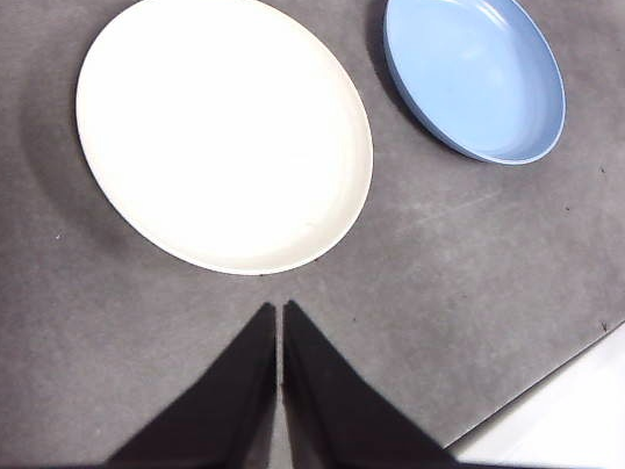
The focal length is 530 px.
- What forward distance along the tool axis separates the fingertips from the white plate near (223, 129)? A rough figure will do.
- 25 centimetres
- Where is the blue plate near (474, 69) left-right relative to the gripper fingers, and how far? A rough figure will do.
- Right 18 centimetres
- How far is the white plate near (223, 129) displaced sideways from the gripper fingers? A rough figure will do.
- Left 4 centimetres
